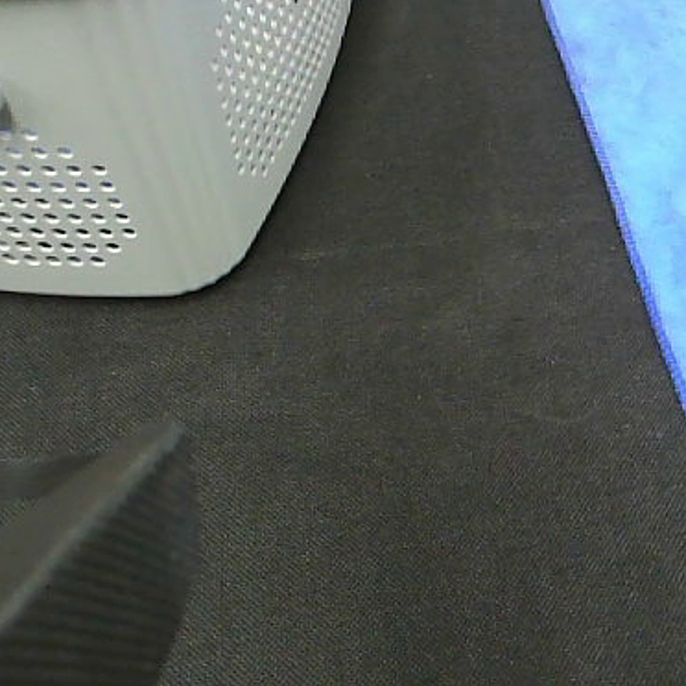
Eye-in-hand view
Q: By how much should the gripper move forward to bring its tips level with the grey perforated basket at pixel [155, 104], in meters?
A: 0.255 meters
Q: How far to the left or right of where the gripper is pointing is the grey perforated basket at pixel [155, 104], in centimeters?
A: left 11.7 centimeters
